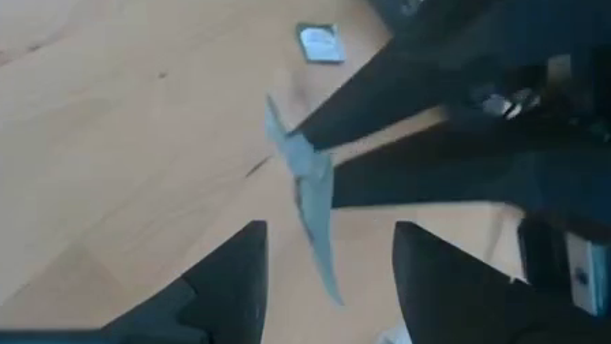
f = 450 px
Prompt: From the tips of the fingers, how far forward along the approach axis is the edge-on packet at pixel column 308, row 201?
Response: 0.7 cm

